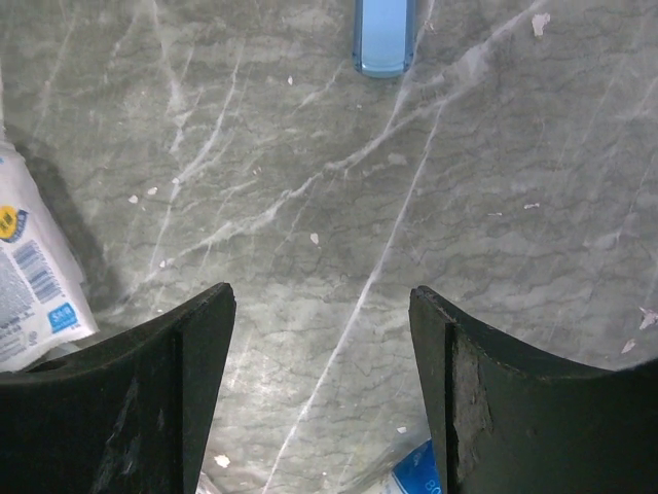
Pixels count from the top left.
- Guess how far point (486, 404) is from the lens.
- It's roughly 2.9 inches from the lens.
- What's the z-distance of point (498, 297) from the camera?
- About 7.7 inches from the camera.
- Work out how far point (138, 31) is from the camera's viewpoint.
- 7.5 inches or so.
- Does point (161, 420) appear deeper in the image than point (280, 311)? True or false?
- False.
